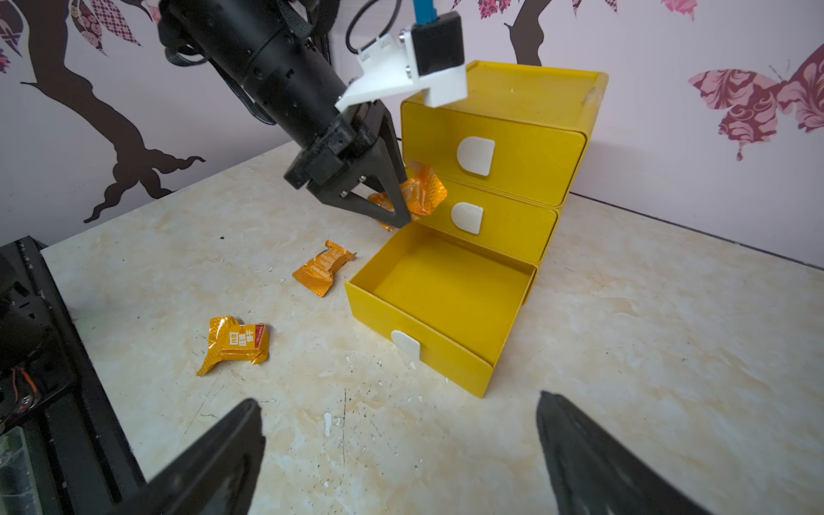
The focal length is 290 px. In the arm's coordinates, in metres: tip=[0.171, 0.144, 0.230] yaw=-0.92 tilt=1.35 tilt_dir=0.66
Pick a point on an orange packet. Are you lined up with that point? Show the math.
Orange packet: at (426, 189)
Going straight down, the gripper lands: below the image
Error right in the image ≈ 0.019 m
Error up in the image ≈ 0.190 m
Image right, in the arm's axes = (cos(yaw), sin(yaw)) = (cos(-0.92), sin(-0.92)) = (0.606, -0.796)
Image up, in the arm's axes = (-sin(yaw), cos(yaw)) = (0.796, 0.606)
Move = error right · image right + error up · image up = 0.019 · (0.606, -0.796) + 0.190 · (0.796, 0.606) = (0.163, 0.100) m
Target = tip + move = (0.171, 0.144) + (0.163, 0.100) = (0.334, 0.244) m
Length of the move = √(0.163² + 0.100²) = 0.191 m
Lined up (within 0.02 m)? 0.191 ≥ 0.02, so no
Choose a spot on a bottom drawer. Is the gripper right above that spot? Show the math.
Bottom drawer: at (446, 289)
Going straight down, the gripper lands: below the image
Error right in the image ≈ 0.053 m
Error up in the image ≈ 0.248 m
Image right, in the arm's axes = (cos(yaw), sin(yaw)) = (cos(-0.92), sin(-0.92)) = (0.606, -0.796)
Image up, in the arm's axes = (-sin(yaw), cos(yaw)) = (0.796, 0.606)
Move = error right · image right + error up · image up = 0.053 · (0.606, -0.796) + 0.248 · (0.796, 0.606) = (0.230, 0.108) m
Target = tip + move = (0.171, 0.144) + (0.230, 0.108) = (0.401, 0.252) m
Length of the move = √(0.230² + 0.108²) = 0.254 m
Lined up (within 0.02 m)? 0.254 ≥ 0.02, so no
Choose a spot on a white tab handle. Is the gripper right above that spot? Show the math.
White tab handle: at (476, 156)
Going straight down, the gripper lands: below the image
Error right in the image ≈ 0.073 m
Error up in the image ≈ 0.248 m
Image right, in the arm's axes = (cos(yaw), sin(yaw)) = (cos(-0.92), sin(-0.92)) = (0.606, -0.796)
Image up, in the arm's axes = (-sin(yaw), cos(yaw)) = (0.796, 0.606)
Move = error right · image right + error up · image up = 0.073 · (0.606, -0.796) + 0.248 · (0.796, 0.606) = (0.242, 0.092) m
Target = tip + move = (0.171, 0.144) + (0.242, 0.092) = (0.413, 0.236) m
Length of the move = √(0.242² + 0.092²) = 0.259 m
Lined up (within 0.02 m)? 0.259 ≥ 0.02, so no
